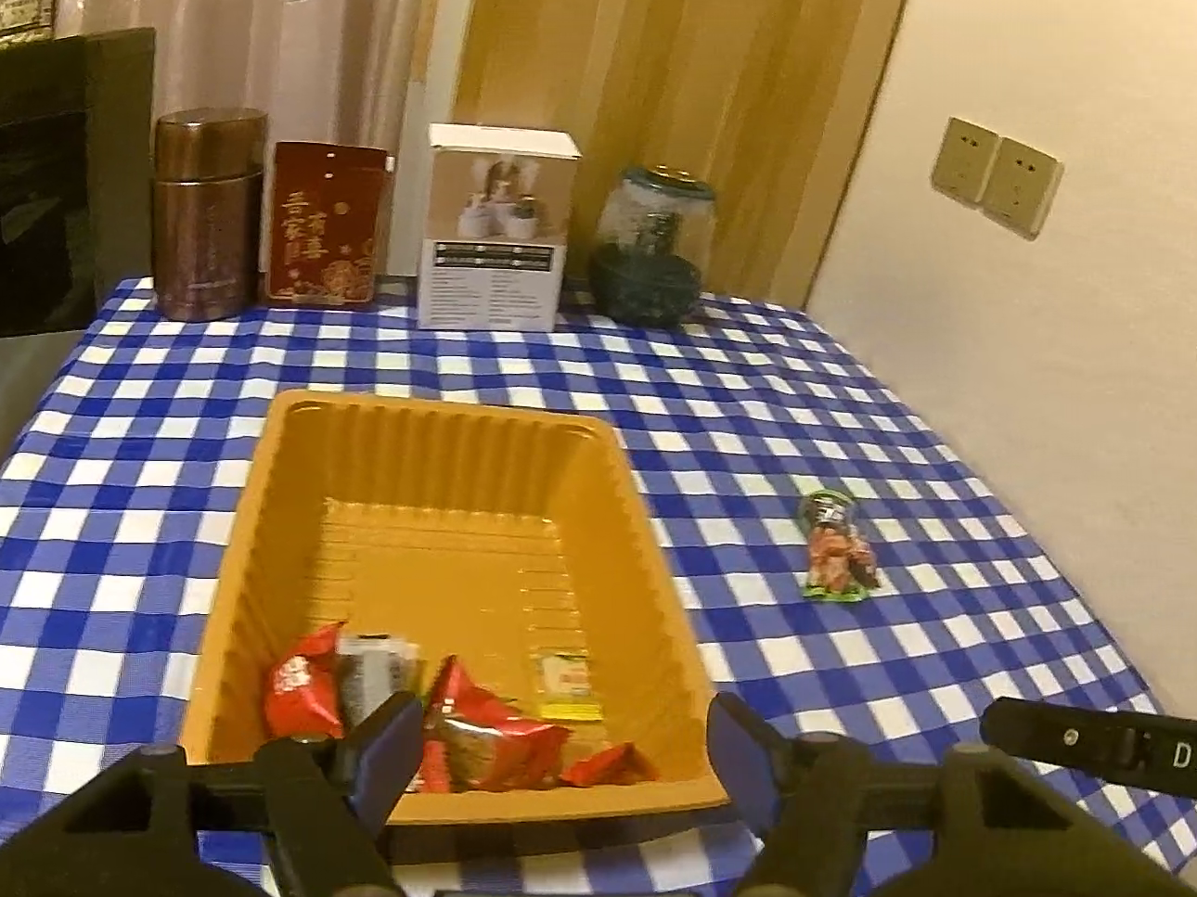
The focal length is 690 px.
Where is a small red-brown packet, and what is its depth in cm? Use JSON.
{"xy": [620, 763], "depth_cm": 27.8}
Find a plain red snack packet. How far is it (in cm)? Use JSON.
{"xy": [300, 701], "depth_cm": 26.7}
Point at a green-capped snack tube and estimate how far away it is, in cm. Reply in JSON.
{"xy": [842, 558], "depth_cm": 44.6}
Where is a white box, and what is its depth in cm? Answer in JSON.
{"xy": [501, 186], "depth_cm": 55.8}
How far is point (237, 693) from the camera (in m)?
0.251
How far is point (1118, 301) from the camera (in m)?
0.442
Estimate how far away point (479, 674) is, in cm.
35.1
